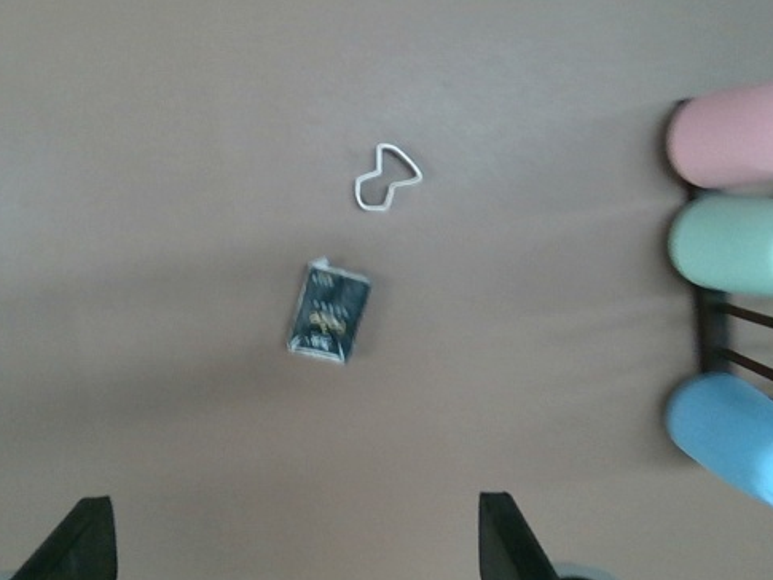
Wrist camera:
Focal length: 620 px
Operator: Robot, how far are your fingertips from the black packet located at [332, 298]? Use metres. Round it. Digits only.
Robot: 0.36
